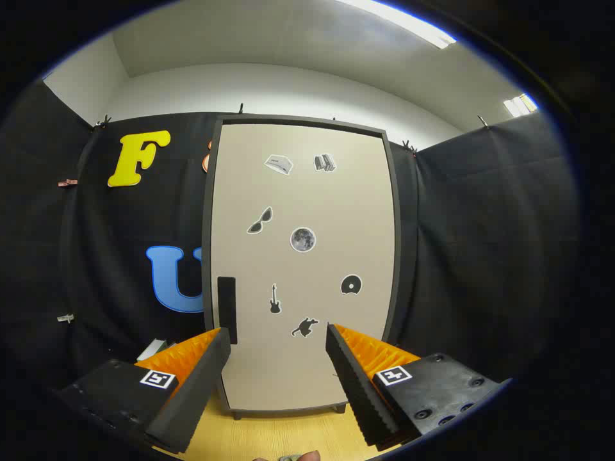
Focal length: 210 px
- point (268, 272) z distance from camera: 32cm.
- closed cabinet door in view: Yes.
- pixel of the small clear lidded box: Not in frame.
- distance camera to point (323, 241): 35cm.
